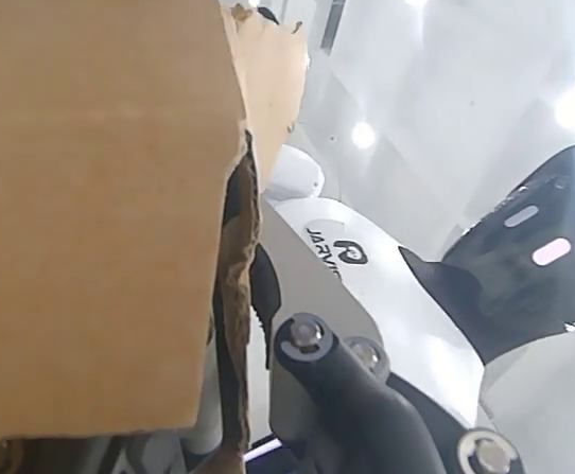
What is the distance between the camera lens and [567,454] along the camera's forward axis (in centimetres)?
414.3

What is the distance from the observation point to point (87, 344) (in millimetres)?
61

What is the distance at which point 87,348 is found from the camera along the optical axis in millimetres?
60

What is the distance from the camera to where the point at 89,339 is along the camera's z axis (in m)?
0.061

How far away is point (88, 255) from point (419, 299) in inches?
18.53

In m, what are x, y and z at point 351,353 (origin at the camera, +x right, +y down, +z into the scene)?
(0.011, 0.020, 0.090)

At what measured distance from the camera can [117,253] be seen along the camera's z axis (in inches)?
2.62

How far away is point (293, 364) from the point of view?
8.6cm

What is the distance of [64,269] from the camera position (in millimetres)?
65

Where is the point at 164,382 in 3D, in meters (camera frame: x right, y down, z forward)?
(-0.014, 0.017, 0.060)

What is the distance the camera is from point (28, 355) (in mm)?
59

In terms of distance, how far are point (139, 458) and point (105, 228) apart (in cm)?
3.6

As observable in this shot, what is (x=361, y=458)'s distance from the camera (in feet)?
0.242

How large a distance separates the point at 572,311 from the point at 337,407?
0.558 m

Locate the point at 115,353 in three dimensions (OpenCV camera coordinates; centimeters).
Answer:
(-2.1, 1.4, 6.1)
